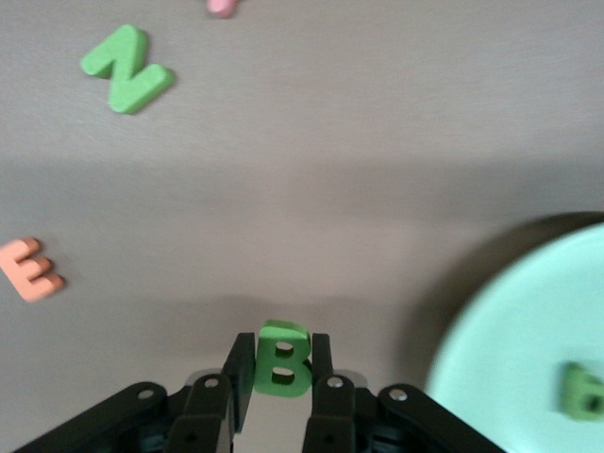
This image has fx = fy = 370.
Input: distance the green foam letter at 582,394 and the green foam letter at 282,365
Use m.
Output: roughly 0.164 metres
